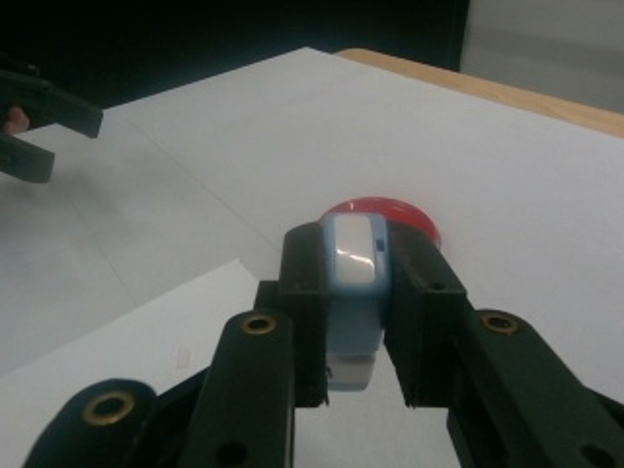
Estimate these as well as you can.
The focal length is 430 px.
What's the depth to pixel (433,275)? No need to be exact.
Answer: It's roughly 8 cm from the lens.
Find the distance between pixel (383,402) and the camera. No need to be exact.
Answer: 19 cm.
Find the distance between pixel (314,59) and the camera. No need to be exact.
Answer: That's 59 cm.
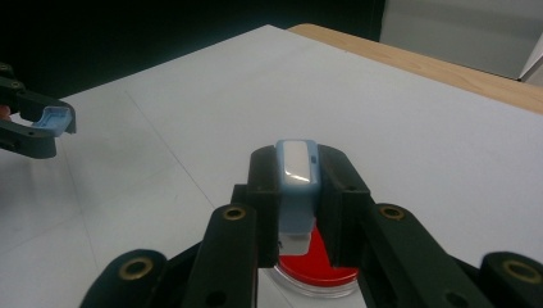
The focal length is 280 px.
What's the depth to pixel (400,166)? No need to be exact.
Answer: It's roughly 24 cm from the lens.
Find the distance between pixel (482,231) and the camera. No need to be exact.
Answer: 19 cm.
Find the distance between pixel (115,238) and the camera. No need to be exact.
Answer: That's 22 cm.
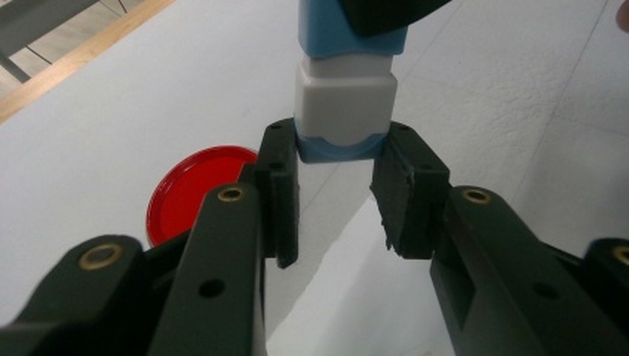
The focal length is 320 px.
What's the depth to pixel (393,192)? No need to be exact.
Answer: It's roughly 9 cm from the lens.
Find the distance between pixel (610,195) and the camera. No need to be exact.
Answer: 16 cm.
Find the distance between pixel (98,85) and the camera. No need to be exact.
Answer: That's 30 cm.
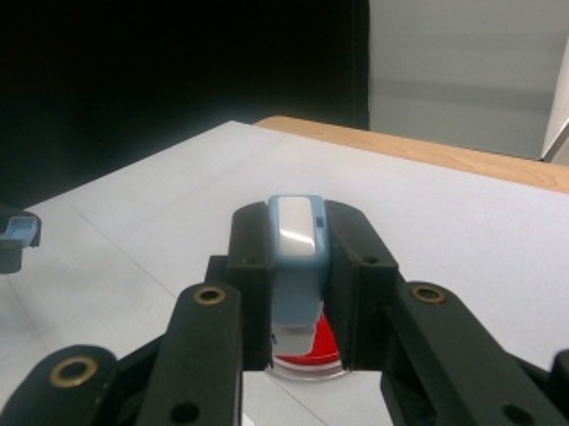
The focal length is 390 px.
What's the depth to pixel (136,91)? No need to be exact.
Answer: It's roughly 73 cm from the lens.
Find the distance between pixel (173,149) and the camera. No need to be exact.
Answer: 57 cm.
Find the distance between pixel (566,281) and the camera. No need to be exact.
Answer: That's 27 cm.
